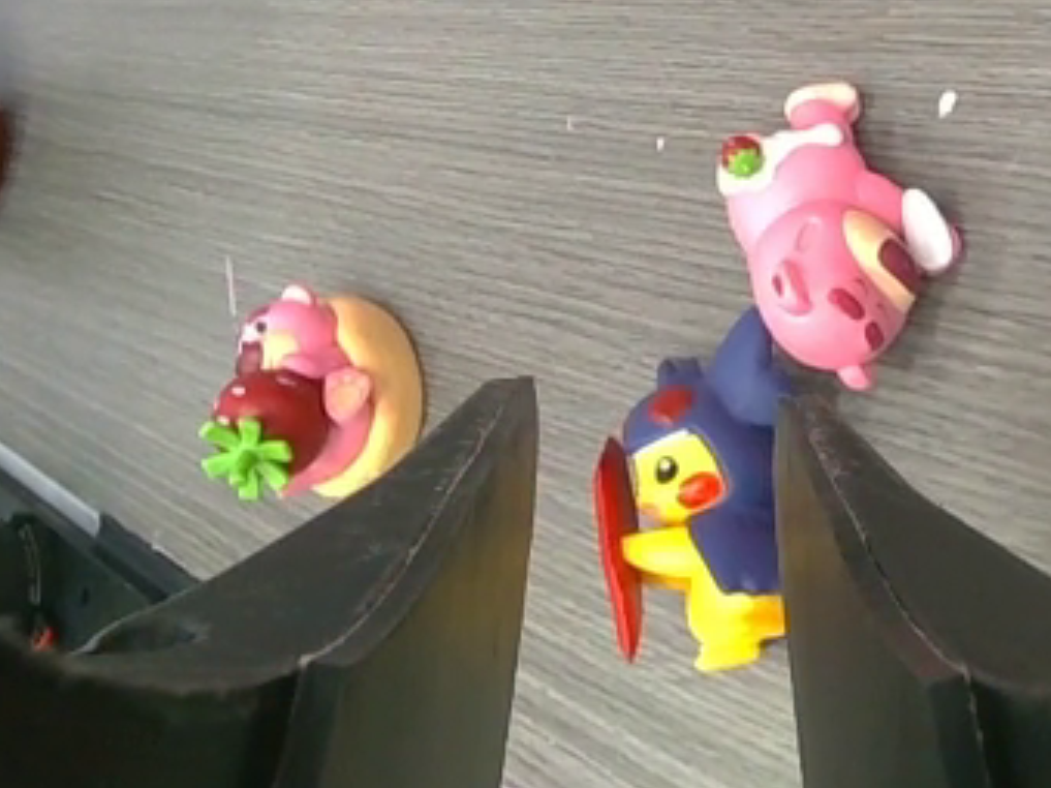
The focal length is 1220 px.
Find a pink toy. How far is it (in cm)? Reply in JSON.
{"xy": [841, 246], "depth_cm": 23.7}
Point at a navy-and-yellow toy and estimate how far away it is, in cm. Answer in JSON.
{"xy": [689, 473], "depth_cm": 24.8}
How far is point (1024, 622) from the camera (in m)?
0.08
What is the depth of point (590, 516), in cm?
30.7
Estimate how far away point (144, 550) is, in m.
0.44
